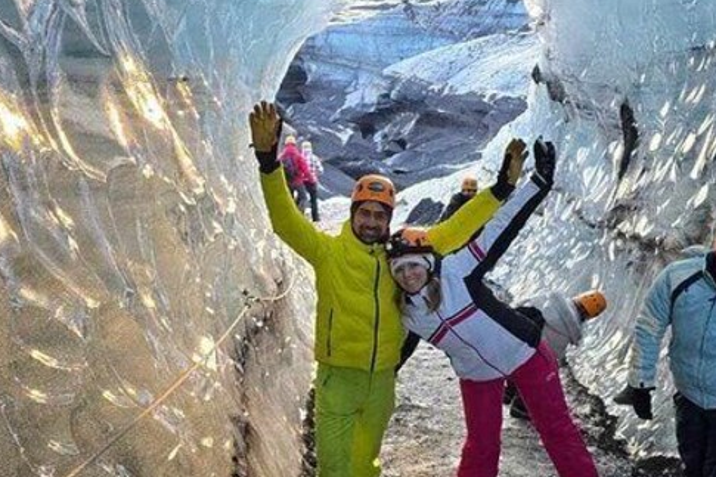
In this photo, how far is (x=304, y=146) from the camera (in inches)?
597

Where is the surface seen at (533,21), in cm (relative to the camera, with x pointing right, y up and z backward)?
(237, 292, -1115)

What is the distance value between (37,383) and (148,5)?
2796 mm

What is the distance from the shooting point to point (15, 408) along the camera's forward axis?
1966 mm

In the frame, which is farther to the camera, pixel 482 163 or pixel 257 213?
pixel 482 163

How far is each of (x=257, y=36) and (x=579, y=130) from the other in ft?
12.2

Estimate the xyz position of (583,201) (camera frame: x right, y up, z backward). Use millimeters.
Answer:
(2195, 357, -8023)

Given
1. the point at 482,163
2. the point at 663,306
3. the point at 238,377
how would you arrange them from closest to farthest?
the point at 663,306 < the point at 238,377 < the point at 482,163

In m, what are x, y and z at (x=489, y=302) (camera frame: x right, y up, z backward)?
(0.57, -0.27, -3.56)

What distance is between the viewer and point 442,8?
2516 cm

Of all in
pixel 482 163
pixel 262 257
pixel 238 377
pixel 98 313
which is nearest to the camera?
pixel 98 313

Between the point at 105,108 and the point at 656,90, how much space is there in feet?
14.7

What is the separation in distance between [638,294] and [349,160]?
16.5m

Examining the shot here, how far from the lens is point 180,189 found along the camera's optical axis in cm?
417

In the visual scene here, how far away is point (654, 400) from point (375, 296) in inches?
81.1

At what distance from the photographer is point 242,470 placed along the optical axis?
11.3 ft

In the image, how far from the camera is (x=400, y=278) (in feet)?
10.9

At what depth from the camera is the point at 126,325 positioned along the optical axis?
109 inches

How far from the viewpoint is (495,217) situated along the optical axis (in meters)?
3.66

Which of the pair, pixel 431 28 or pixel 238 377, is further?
pixel 431 28

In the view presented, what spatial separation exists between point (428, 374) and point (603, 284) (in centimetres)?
158

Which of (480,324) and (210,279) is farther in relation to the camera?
(210,279)

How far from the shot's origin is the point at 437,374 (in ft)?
22.2
